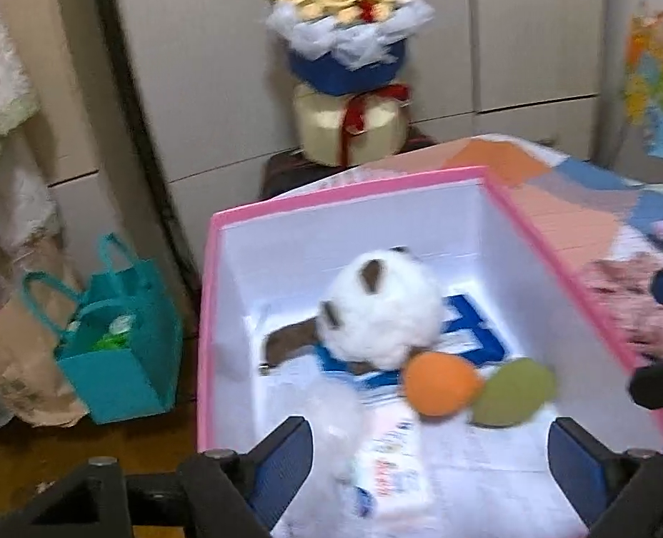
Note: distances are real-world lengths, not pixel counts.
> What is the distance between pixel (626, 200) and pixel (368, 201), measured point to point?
about 30.4 centimeters
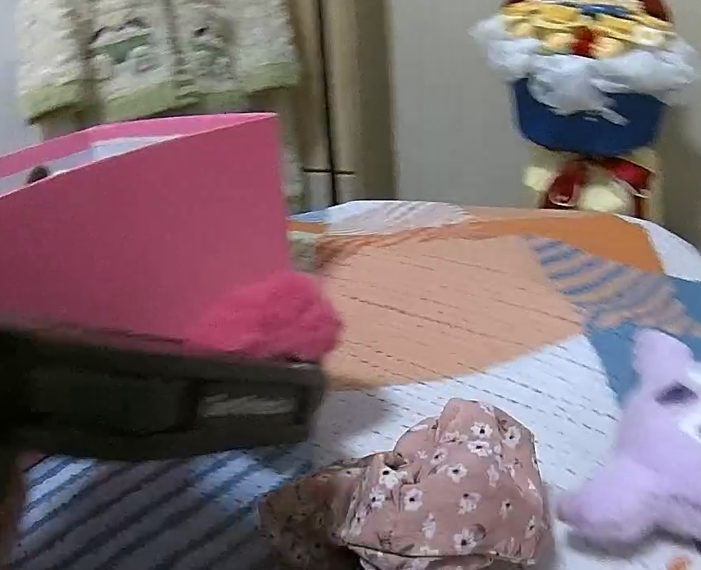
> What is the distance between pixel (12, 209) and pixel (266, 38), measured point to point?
about 105.7 centimeters
